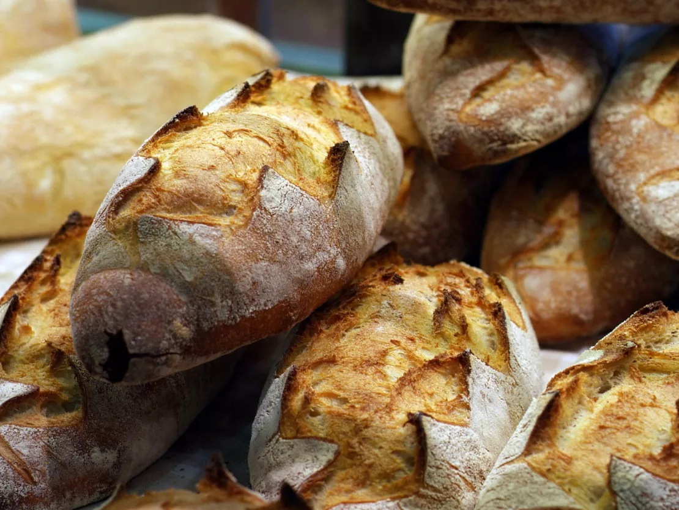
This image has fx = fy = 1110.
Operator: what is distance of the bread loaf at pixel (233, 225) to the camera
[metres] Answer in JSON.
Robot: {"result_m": 0.625}
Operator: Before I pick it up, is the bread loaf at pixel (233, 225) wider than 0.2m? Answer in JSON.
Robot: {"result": false}
